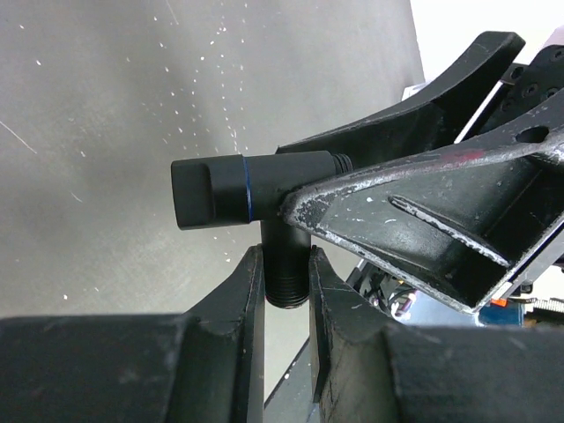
Give me the range from the camera to the point at column 224, row 297. [cm]
9.2

depth check: the point at column 333, row 75 vs the point at column 240, row 33, which is farther
point at column 333, row 75

Please tell me the depth of the point at column 142, row 387 as seen from the camera. [cm]
3.1

How far into the scene is the point at column 114, row 302, counting from the camera, in cm?
20.4

What's the depth of the point at column 56, row 59 in this frame, in cm?
17.7

